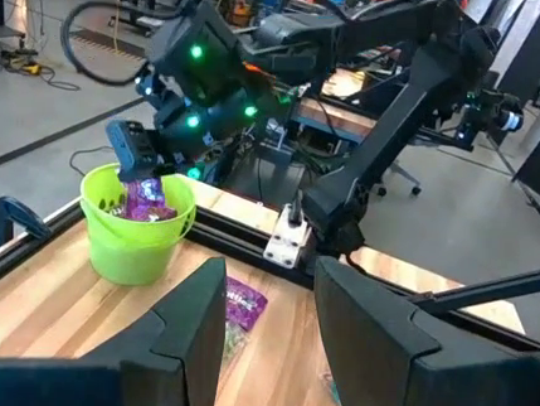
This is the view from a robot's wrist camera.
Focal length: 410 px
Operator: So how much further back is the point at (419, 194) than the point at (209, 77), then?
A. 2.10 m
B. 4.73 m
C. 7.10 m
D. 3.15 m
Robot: D
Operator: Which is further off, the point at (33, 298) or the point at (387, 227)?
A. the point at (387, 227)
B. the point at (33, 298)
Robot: A
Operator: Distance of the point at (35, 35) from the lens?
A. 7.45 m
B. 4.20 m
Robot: B
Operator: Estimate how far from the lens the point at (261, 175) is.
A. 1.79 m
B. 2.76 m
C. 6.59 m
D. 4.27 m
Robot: B
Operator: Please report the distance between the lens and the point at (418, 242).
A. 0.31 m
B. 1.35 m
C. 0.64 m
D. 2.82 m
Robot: D
